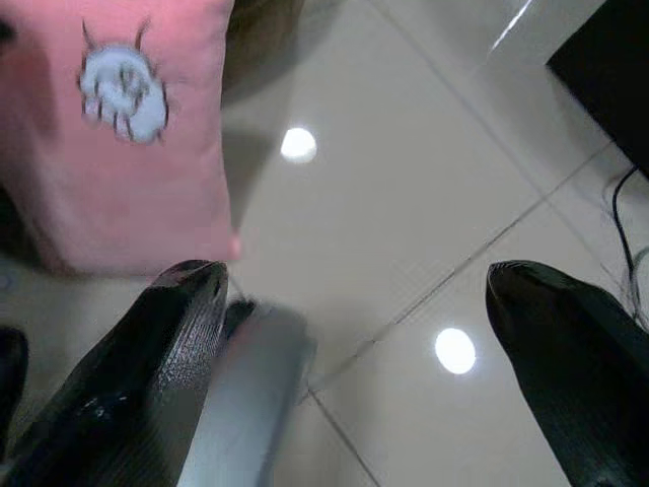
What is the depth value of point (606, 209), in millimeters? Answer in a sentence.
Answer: The z-distance from the camera to point (606, 209) is 805 millimeters.
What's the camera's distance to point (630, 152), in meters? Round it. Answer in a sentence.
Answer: Relative to the camera, point (630, 152) sits at a depth of 0.85 meters.
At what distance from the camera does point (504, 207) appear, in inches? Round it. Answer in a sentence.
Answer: Along the camera's viewing axis, point (504, 207) is 30 inches out.
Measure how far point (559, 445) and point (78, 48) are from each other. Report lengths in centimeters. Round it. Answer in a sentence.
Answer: A string stretched from point (559, 445) to point (78, 48) would measure 38 centimeters.
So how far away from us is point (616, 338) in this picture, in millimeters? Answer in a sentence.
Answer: Point (616, 338) appears at a camera distance of 63 millimeters.
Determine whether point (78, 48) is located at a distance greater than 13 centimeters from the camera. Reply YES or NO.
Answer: YES
